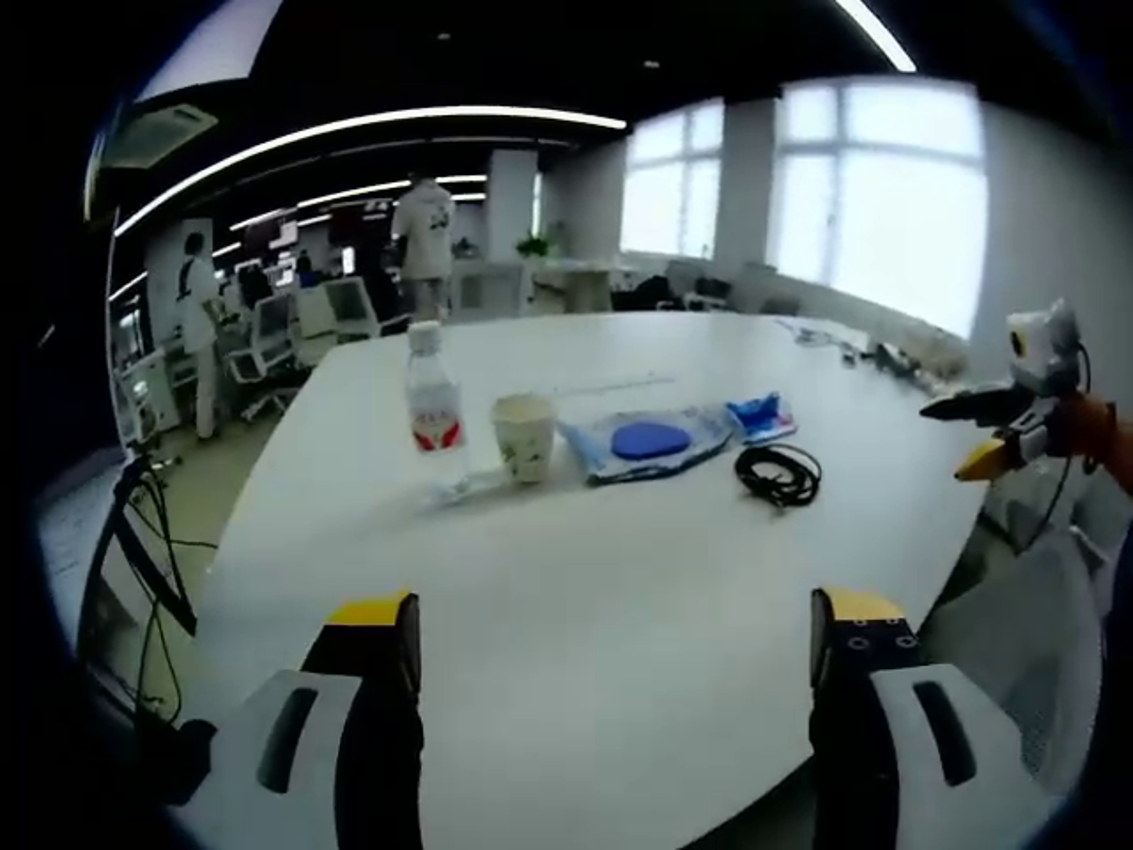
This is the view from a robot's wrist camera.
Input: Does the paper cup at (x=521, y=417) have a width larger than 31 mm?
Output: yep
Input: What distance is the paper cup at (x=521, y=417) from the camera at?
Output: 37.8 cm
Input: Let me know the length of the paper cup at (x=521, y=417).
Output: 9.1 cm
